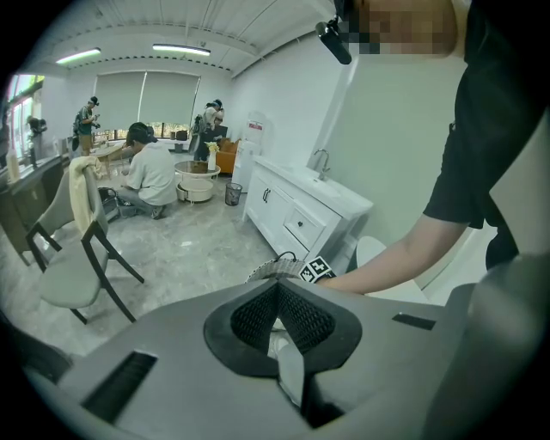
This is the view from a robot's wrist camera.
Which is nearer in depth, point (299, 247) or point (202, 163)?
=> Point (299, 247)
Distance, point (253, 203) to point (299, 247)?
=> 0.702 metres
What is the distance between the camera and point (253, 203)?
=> 1.341 metres
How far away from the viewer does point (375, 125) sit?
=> 0.876 metres
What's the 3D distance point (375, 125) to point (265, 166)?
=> 1.096 metres
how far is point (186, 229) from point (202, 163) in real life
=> 1.015 metres
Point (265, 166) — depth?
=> 1.062 metres
